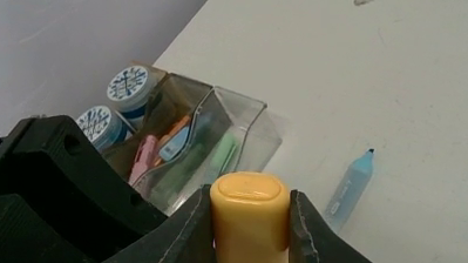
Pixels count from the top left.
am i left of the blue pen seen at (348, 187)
Yes
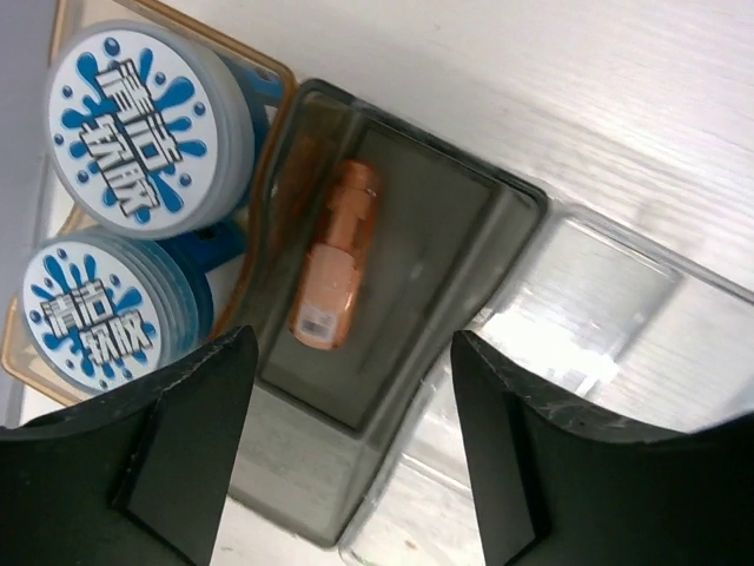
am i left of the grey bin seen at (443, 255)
Yes
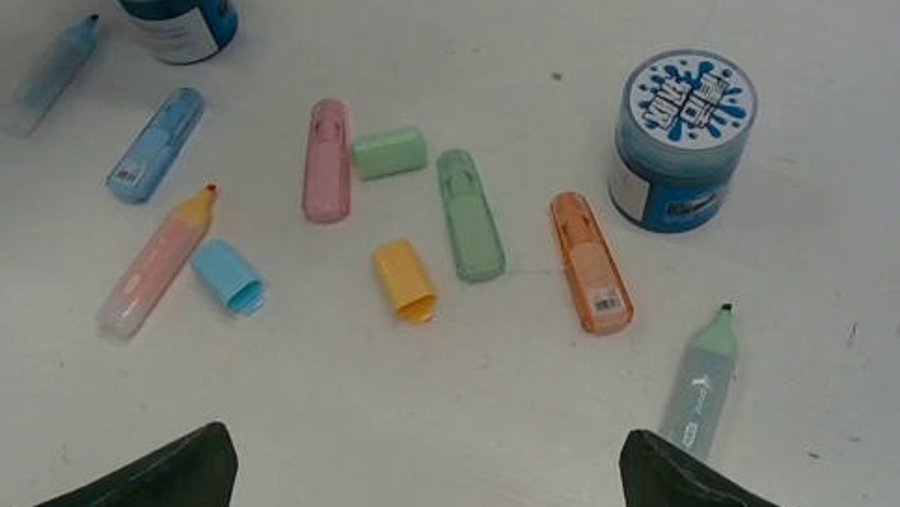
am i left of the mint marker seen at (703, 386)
Yes
